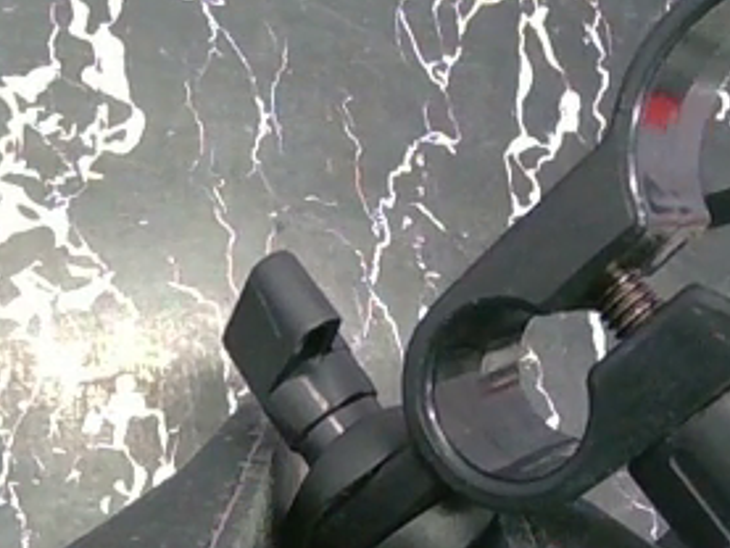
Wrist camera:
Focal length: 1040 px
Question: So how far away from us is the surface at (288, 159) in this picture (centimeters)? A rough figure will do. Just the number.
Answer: 44

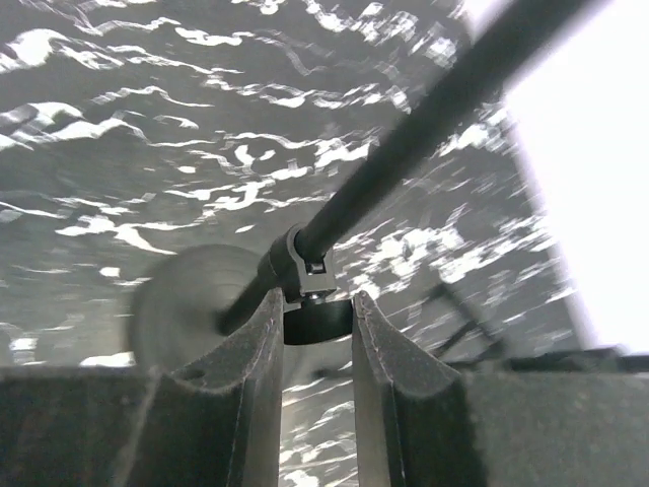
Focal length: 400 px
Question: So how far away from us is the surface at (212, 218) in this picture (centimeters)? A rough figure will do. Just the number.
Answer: 29

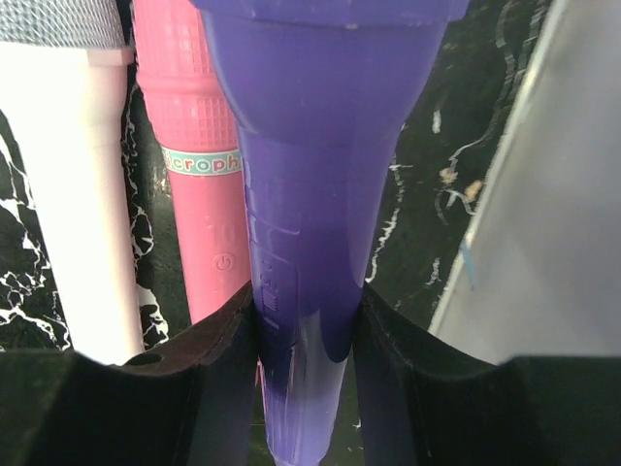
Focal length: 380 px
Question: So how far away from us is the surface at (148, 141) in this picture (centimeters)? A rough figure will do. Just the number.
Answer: 17

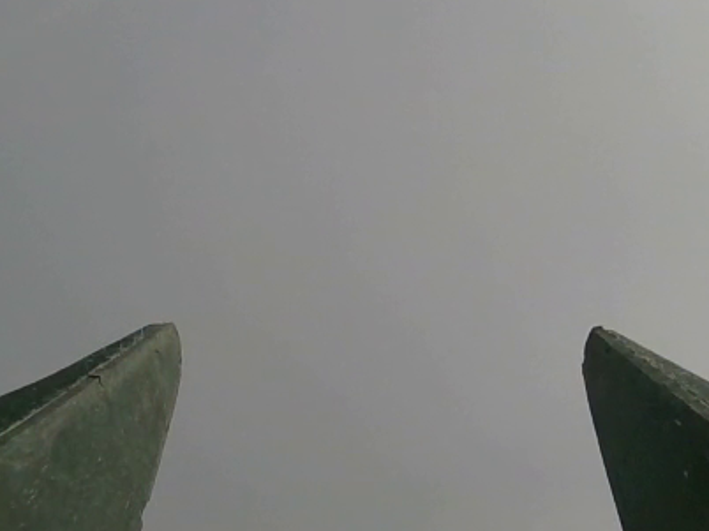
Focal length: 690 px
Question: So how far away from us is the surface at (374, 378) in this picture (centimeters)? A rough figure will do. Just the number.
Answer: 51

